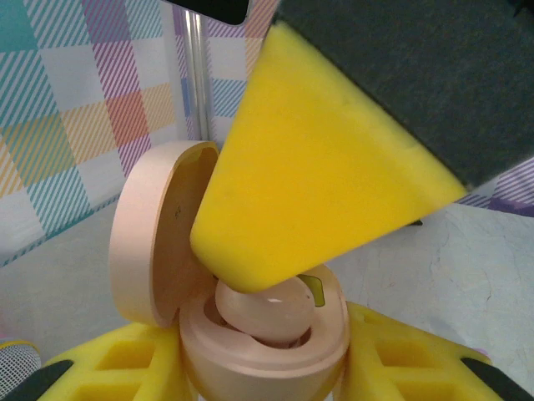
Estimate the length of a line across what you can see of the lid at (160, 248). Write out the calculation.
True span ≈ 3.5 cm
Opposite edges: (157, 325), (166, 144)
Span in the image = √((166 - 157)² + (325 - 144)²) = 181 px
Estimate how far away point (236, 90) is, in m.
0.756
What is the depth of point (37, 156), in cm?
47.8
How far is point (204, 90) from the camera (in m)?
0.774
